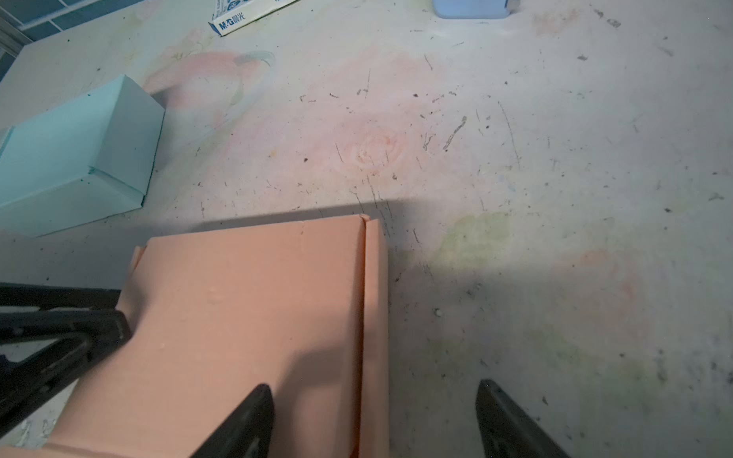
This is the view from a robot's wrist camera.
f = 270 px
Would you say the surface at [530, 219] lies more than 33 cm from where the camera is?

nope

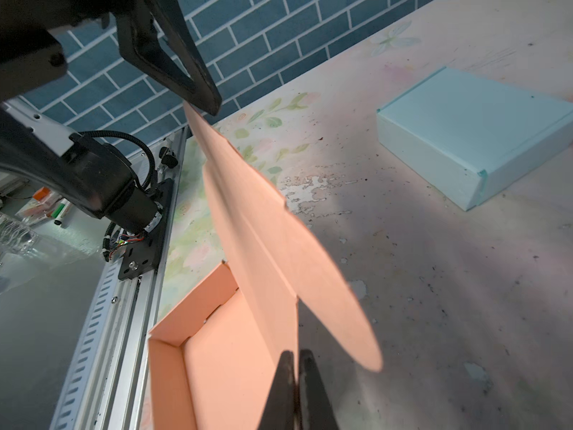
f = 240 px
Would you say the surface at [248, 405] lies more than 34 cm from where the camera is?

nope

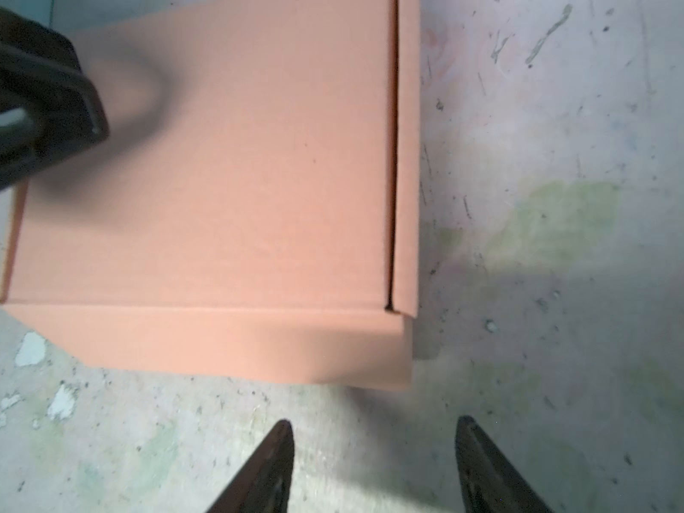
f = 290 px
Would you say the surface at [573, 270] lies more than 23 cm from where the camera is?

nope

